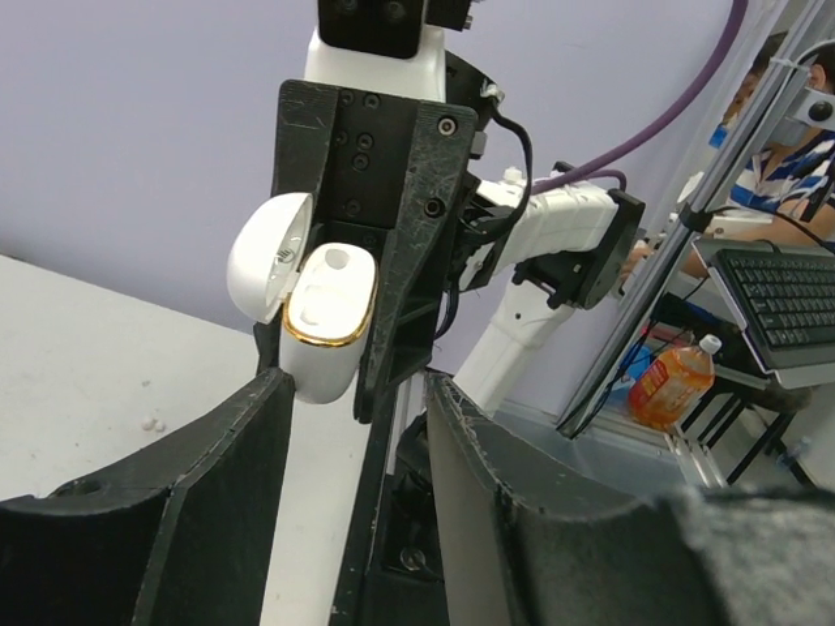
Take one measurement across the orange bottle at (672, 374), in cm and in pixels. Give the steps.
Actual span ≈ 9.9 cm
Endpoints: (656, 359), (696, 398)
Span in the image = √((696 − 656)² + (398 − 359)²) = 56 px
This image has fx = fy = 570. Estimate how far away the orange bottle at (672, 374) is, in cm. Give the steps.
Distance from the camera = focal length × actual span / span in the image = 570 × 9.9 / 56 = 100.8 cm
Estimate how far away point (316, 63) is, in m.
0.225
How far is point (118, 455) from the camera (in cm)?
66.7
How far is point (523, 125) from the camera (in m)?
0.766
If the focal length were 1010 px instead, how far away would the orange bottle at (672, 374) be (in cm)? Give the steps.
Distance from the camera = focal length × actual span / span in the image = 1010 × 9.9 / 56 = 178.6 cm
